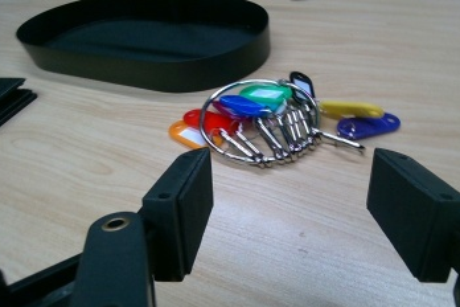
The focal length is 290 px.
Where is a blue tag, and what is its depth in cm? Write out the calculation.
Location: (354, 129)
Edge pixels: (337, 130), (399, 122)
Span in the image = √((399 − 337)² + (130 − 122)²) = 63 px
True span ≈ 4.6 cm
Depth = focal length × true span / span in the image = 290 × 4.6 / 63 = 21.2 cm
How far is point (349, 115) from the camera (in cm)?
21.0
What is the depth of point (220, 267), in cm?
14.3
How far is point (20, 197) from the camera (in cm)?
18.3
